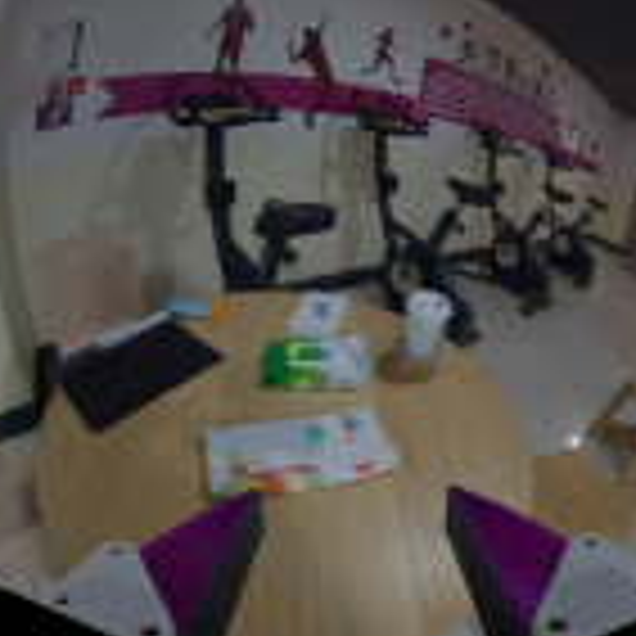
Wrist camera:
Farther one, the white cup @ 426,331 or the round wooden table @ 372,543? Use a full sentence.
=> Depth comparison of the white cup @ 426,331 and the round wooden table @ 372,543: the farther is the white cup.
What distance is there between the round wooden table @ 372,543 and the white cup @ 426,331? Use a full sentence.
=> The straight-line distance between the round wooden table @ 372,543 and the white cup @ 426,331 is 42.7 cm.
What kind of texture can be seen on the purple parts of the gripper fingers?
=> Parallel ridges
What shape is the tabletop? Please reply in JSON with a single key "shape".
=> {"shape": "round"}
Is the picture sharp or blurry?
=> Blurry, with soft detail
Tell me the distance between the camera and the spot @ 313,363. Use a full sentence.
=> The spot @ 313,363 appears at a camera distance of 74.6 cm.
